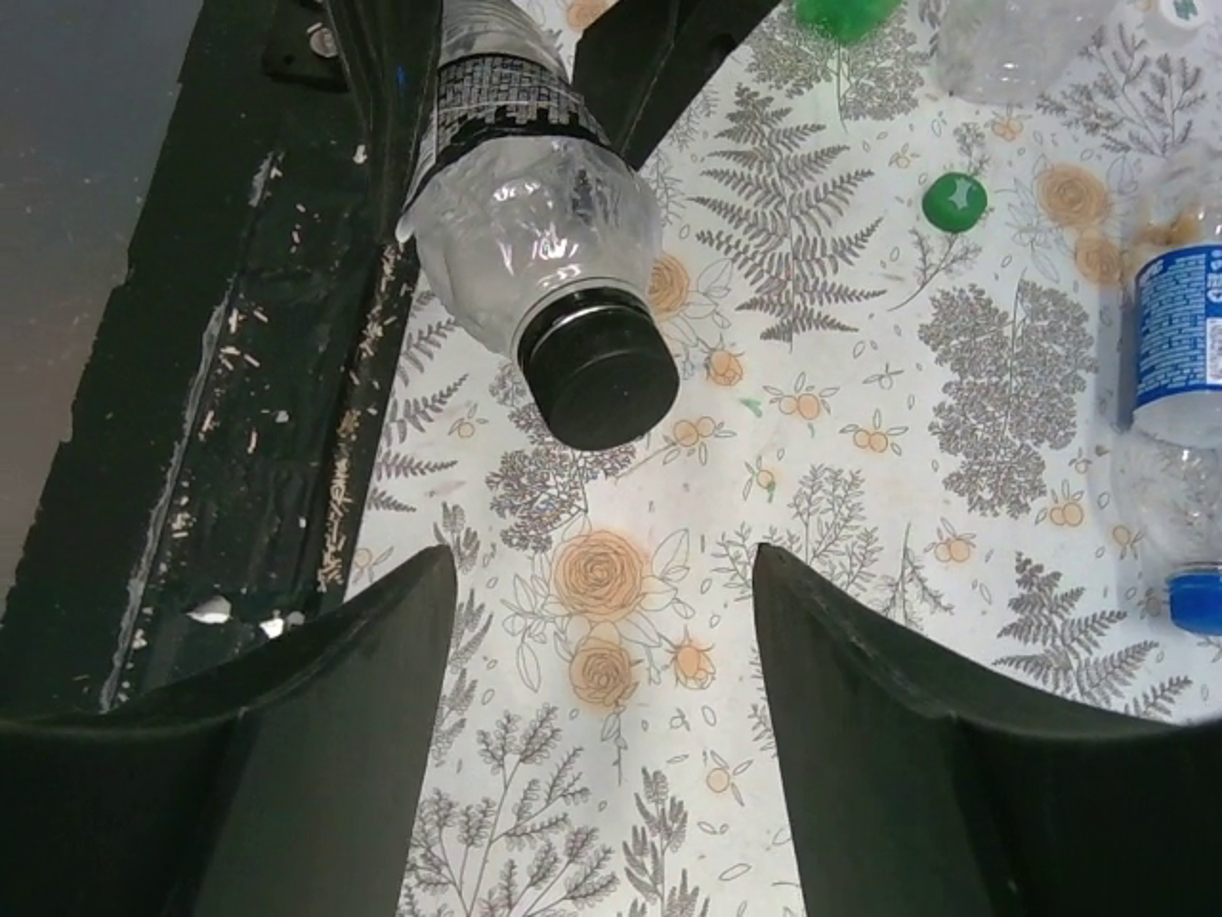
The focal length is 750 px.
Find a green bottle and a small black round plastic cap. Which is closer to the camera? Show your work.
Green bottle: pixel (846, 29), depth ≈ 41.9 cm
Small black round plastic cap: pixel (596, 362), depth ≈ 14.4 cm
Compare the depths: 14.4 < 41.9
Closer: small black round plastic cap
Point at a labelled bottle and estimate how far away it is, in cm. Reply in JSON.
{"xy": [1169, 457], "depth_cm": 35.6}
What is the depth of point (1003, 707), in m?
0.07
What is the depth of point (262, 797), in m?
0.07
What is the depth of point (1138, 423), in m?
0.34
